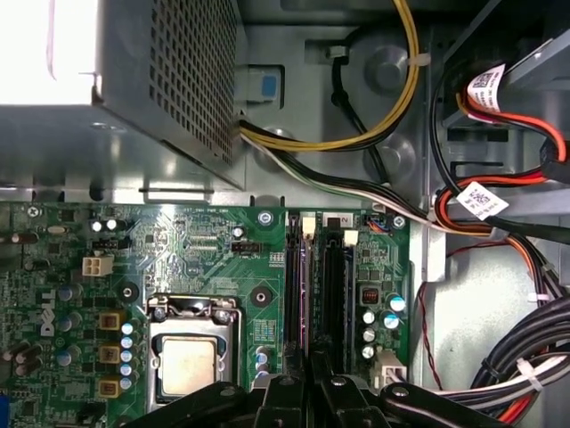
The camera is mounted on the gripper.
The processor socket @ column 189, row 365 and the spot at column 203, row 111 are 14 cm apart.
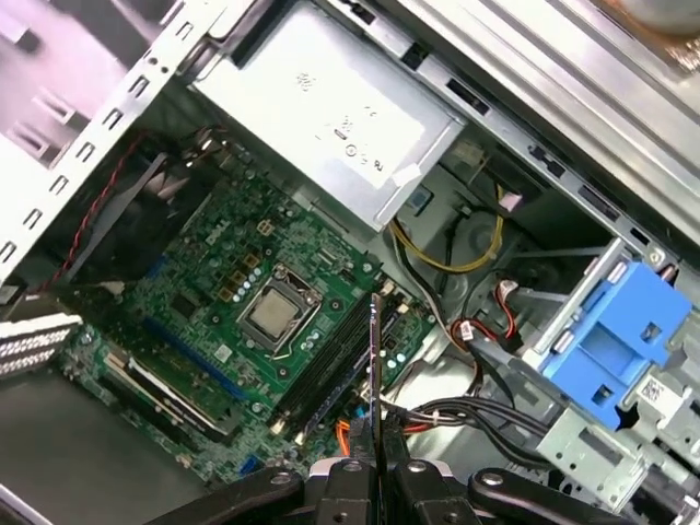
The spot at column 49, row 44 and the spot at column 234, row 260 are 26 cm apart.
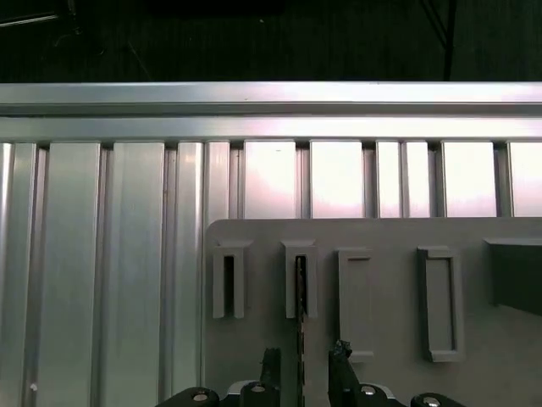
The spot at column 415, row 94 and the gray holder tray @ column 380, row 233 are 9 cm apart.
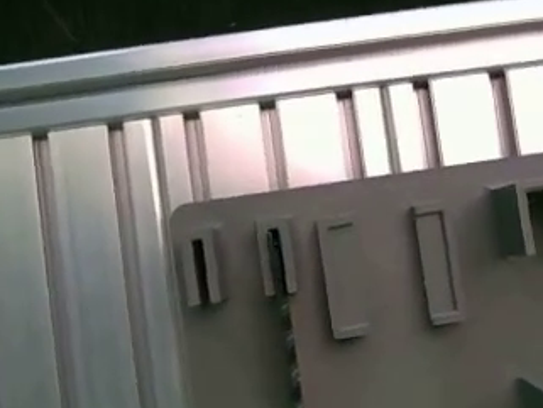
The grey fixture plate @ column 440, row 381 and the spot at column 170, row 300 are 14 cm apart.
